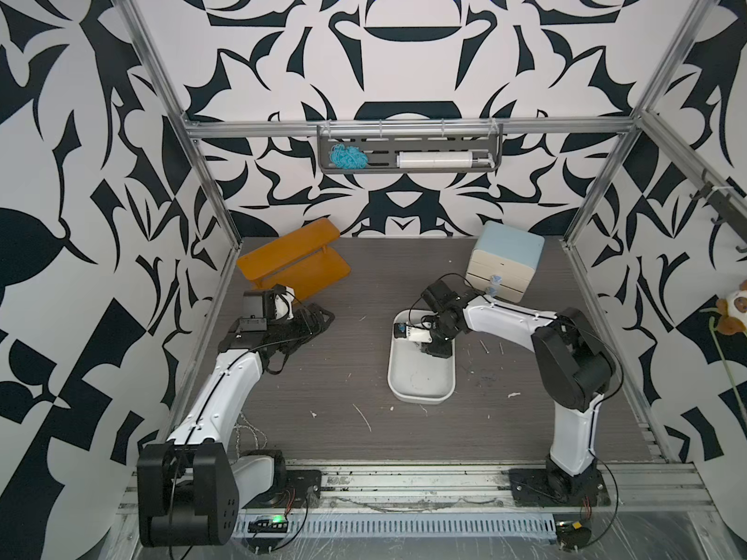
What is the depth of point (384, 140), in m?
0.951
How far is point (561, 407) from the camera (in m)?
0.538
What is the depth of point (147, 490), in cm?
40.0
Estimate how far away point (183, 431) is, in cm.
44.0
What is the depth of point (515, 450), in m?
0.809
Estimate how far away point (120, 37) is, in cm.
73.8
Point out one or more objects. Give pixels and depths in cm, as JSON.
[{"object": "plush toy animal", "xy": [743, 309], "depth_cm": 61.1}, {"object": "small controller board", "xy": [278, 524], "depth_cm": 73.3}, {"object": "teal scrunchie", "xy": [349, 157], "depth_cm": 91.9}, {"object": "white perforated cable duct", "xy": [307, 527], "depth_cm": 71.1}, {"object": "white roll", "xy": [405, 159], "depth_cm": 91.6}, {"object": "blue white drawer box", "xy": [503, 262], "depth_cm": 96.8}]
